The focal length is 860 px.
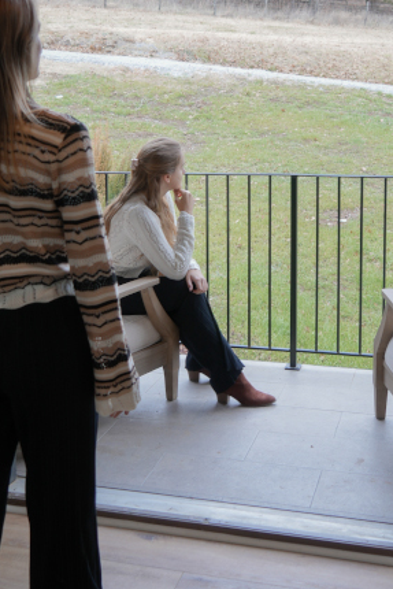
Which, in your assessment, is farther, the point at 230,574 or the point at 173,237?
the point at 173,237

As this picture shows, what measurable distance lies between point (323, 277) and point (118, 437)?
3.96m

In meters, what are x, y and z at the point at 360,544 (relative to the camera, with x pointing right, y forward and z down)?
(0.46, 2.54, 0.68)

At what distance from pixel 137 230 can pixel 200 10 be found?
14.4ft

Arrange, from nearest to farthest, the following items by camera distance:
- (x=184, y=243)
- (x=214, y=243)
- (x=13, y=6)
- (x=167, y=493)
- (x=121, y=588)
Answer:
(x=13, y=6), (x=121, y=588), (x=167, y=493), (x=184, y=243), (x=214, y=243)

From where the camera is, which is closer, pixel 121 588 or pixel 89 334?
pixel 89 334

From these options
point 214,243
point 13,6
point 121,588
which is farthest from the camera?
point 214,243

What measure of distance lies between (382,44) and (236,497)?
204 inches

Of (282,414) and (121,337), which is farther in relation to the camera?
(282,414)

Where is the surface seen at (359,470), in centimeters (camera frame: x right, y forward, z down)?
(56, 313, 60)

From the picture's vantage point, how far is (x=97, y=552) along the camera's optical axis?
2.05 meters

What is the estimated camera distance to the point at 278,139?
764cm

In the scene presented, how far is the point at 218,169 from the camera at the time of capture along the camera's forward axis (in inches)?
303

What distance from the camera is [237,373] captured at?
3.76 meters

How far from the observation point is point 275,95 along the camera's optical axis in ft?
24.6

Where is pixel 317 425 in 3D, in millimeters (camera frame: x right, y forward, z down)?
(479, 3562, 508)

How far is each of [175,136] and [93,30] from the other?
3.90 ft

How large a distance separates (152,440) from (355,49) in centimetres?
484

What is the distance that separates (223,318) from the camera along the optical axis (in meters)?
6.80

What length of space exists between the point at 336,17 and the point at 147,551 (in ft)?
18.3

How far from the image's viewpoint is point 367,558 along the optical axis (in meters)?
2.52

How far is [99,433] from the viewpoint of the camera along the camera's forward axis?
138 inches

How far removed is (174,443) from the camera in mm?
3372
